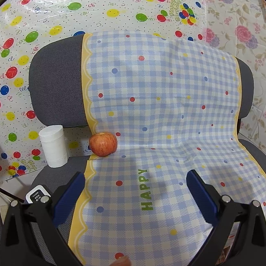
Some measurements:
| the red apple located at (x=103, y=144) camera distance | 33.1 centimeters |
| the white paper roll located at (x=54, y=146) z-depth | 28.2 centimeters |
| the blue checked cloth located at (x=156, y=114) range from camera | 35.7 centimeters |
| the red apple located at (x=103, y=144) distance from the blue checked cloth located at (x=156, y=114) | 17.1 centimeters |
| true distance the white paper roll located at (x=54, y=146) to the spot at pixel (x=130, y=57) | 30.3 centimeters |
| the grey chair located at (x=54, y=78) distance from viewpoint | 27.2 centimeters |
